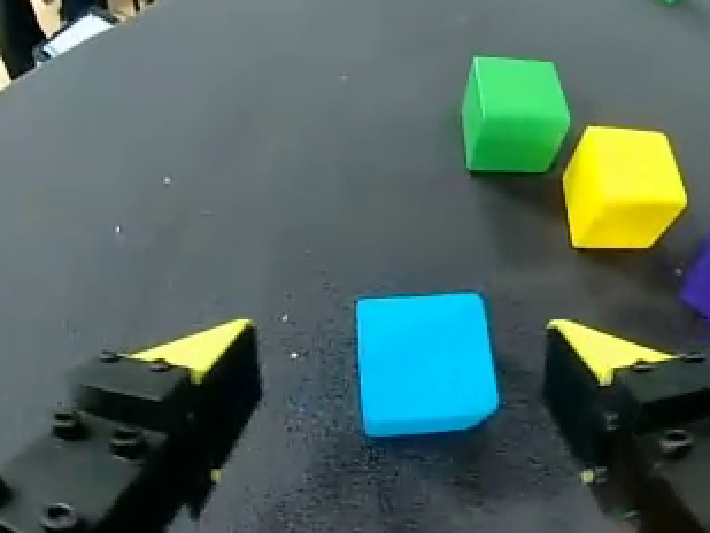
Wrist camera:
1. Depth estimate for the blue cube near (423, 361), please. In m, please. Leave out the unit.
0.105
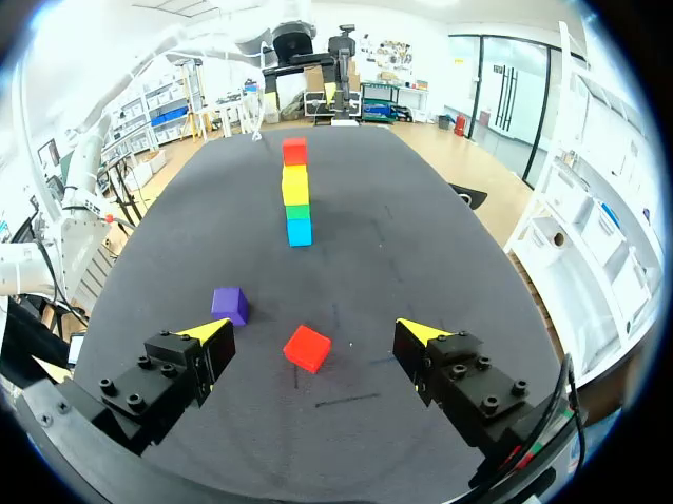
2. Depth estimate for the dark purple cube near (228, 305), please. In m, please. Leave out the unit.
0.197
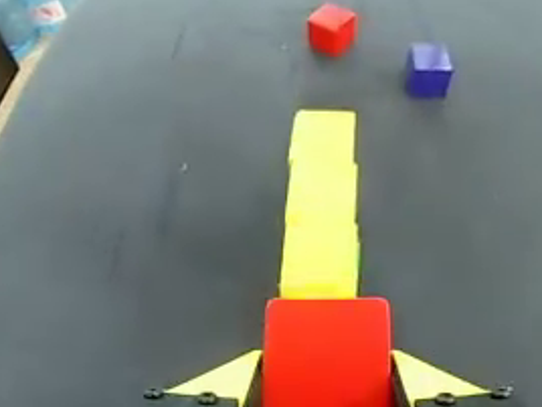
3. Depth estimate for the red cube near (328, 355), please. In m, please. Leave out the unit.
0.098
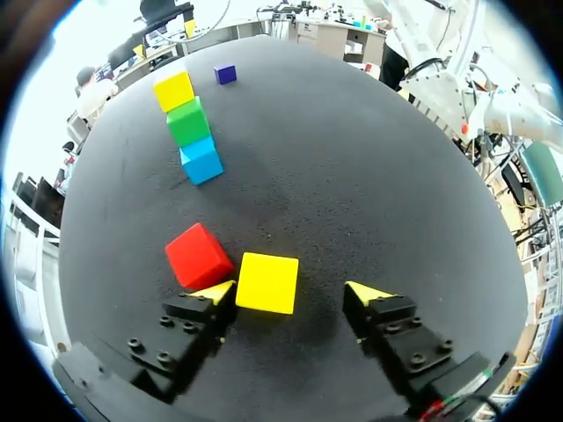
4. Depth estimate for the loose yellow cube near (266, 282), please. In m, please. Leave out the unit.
0.095
